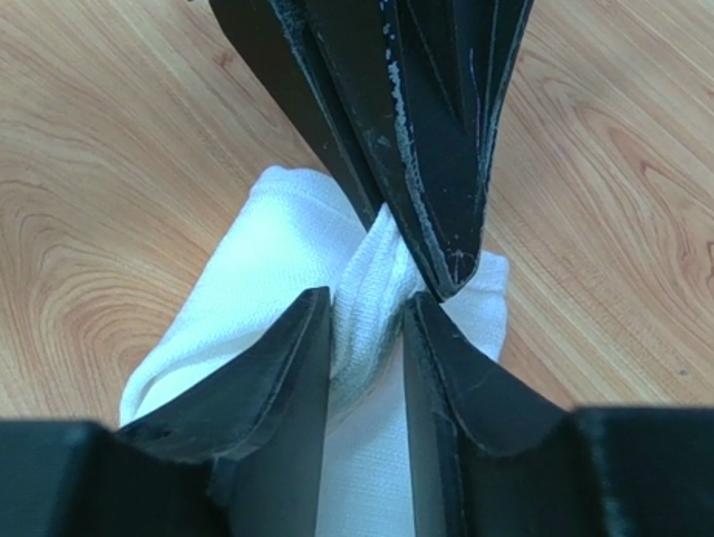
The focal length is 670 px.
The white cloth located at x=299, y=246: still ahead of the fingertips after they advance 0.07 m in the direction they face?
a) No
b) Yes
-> a)
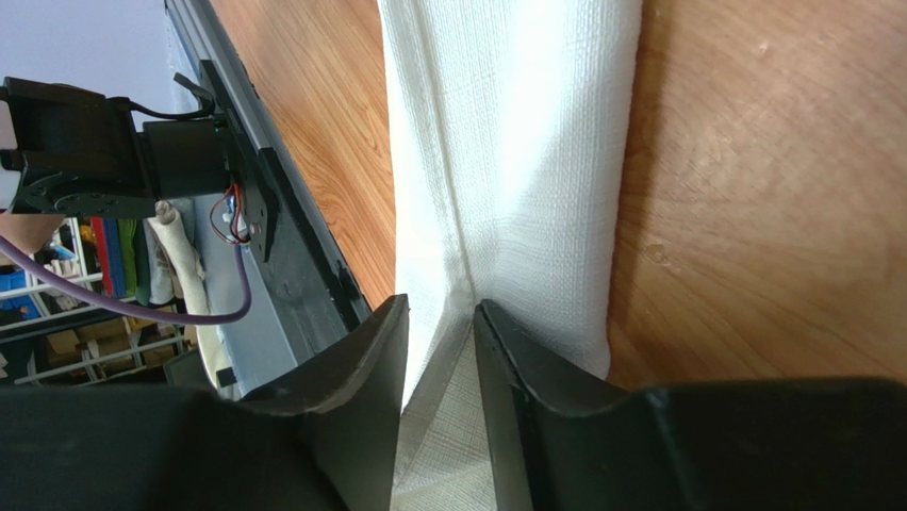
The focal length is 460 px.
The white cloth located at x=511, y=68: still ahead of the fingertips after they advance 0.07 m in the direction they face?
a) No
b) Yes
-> a)
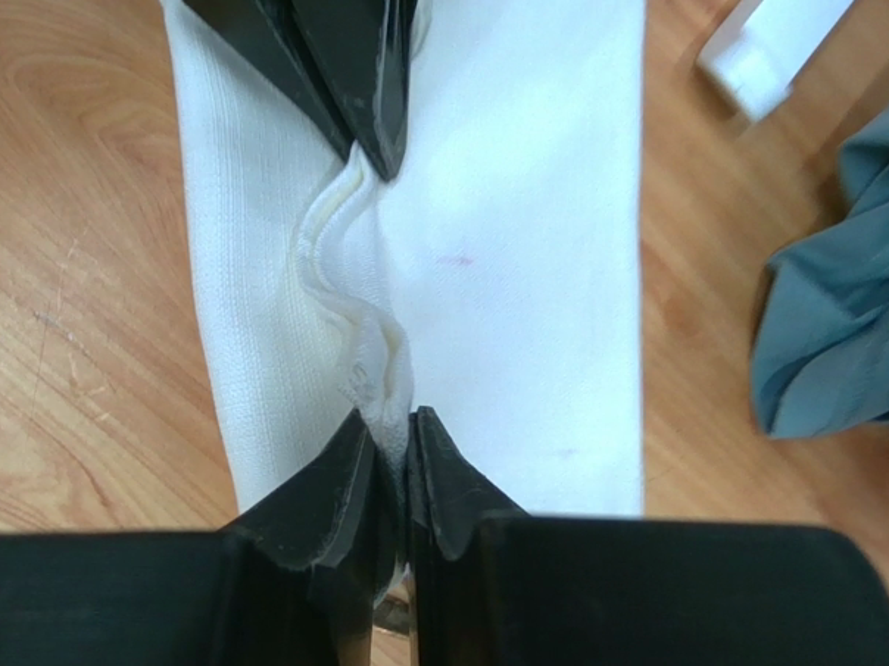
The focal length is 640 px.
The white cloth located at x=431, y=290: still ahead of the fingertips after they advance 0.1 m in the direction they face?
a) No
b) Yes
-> a)
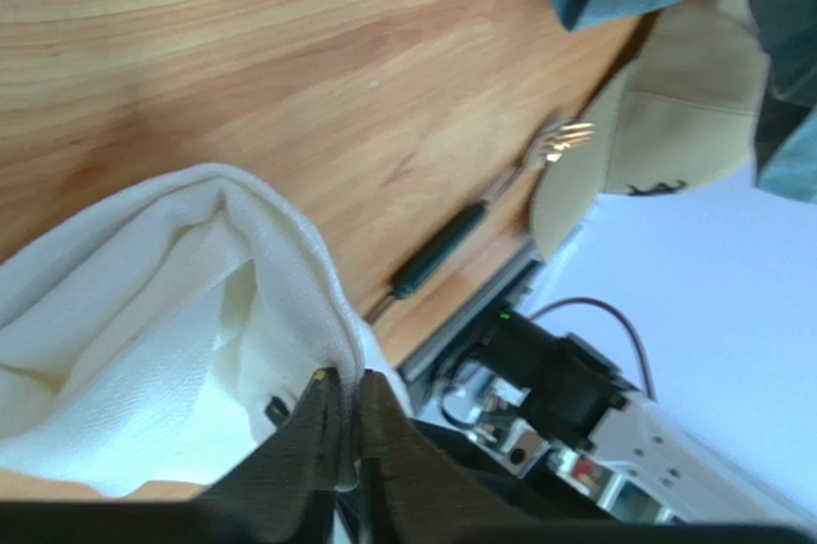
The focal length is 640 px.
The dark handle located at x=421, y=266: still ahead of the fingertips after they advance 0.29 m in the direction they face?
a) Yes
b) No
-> b)
